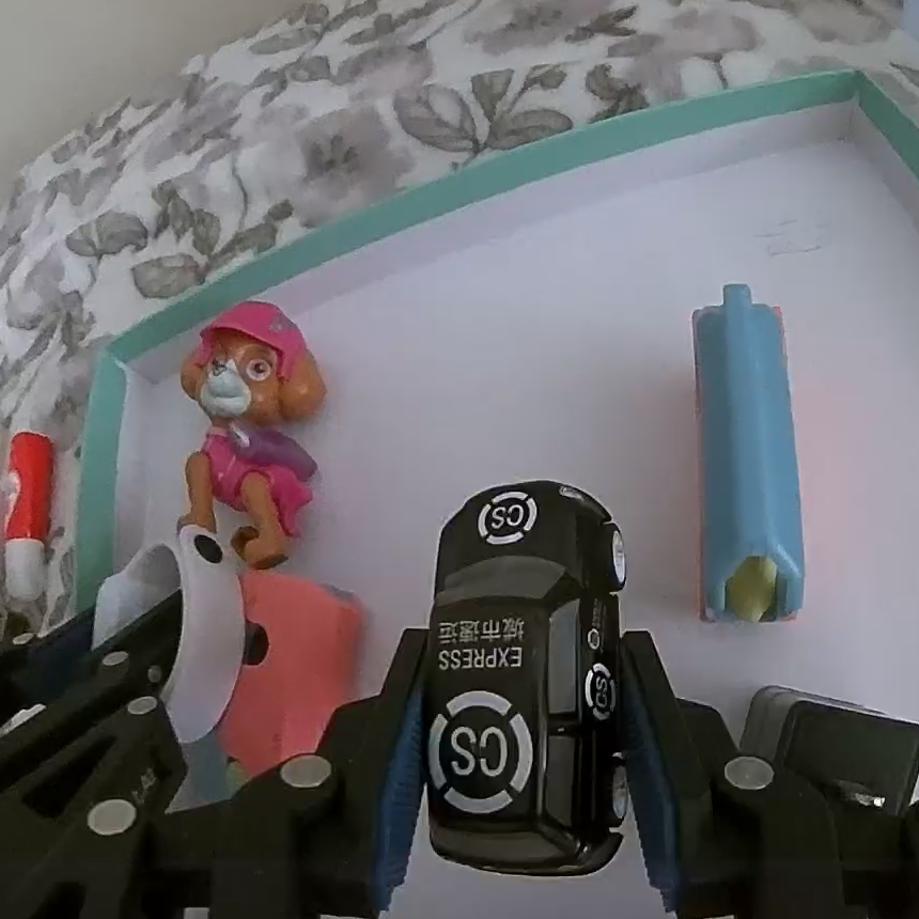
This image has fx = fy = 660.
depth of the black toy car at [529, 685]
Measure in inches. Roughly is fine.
4 in.
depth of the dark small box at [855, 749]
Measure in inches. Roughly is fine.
4 in.
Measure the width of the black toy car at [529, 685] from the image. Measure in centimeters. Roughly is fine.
3 cm.
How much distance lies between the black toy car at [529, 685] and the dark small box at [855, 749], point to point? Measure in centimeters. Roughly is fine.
5 cm.
